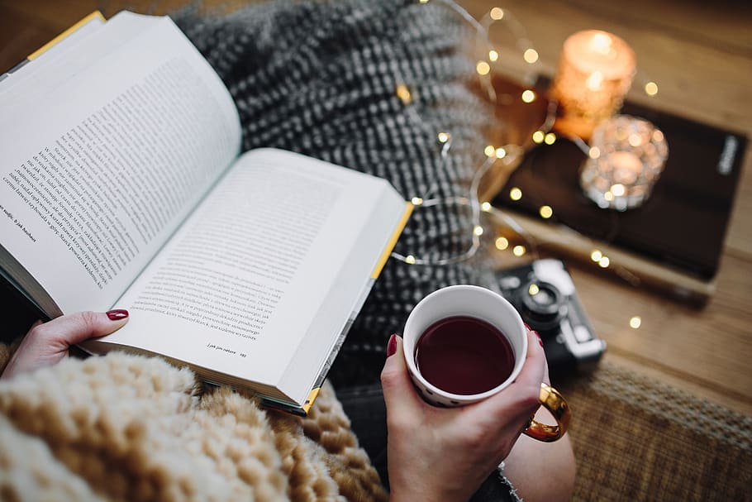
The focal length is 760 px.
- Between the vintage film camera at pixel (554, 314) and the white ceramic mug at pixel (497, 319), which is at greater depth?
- The vintage film camera.
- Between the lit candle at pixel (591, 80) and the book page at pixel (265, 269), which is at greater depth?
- The lit candle.
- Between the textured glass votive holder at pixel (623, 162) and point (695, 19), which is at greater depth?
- Point (695, 19).
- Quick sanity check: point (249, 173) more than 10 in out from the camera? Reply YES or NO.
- YES.
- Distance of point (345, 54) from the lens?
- Around 0.687 m.
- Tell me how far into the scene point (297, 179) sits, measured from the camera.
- Around 0.599 m.
